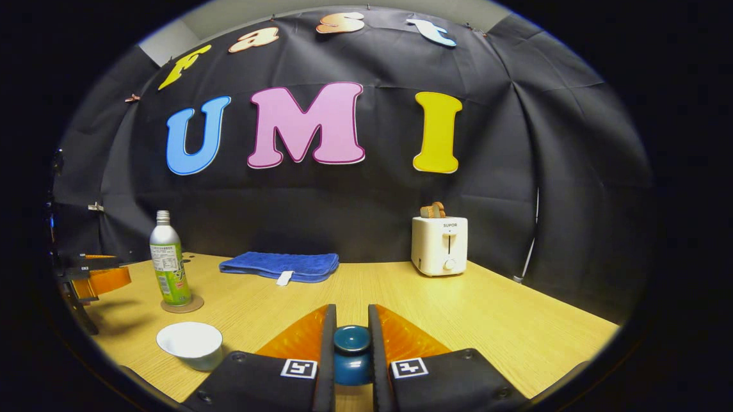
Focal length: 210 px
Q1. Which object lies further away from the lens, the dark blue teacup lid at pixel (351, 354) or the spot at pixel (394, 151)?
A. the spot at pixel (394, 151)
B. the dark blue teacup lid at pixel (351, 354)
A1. A

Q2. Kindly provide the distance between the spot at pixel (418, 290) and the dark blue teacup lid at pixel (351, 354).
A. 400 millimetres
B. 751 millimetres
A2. A

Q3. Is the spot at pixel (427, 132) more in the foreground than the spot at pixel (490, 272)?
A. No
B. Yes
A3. A

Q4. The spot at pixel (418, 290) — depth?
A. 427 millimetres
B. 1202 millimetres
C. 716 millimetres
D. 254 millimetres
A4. A

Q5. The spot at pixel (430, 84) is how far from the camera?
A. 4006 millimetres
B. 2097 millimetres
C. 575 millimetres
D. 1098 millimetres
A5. C

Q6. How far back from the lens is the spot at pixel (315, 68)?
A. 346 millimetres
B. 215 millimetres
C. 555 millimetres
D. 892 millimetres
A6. C

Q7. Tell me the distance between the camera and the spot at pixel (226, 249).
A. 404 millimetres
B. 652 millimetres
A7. B

